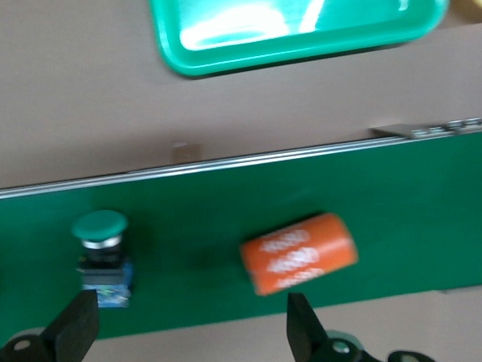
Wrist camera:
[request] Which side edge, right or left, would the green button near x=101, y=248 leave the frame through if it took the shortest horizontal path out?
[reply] left
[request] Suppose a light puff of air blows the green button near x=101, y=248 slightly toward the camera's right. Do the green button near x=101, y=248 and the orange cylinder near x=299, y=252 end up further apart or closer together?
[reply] closer together
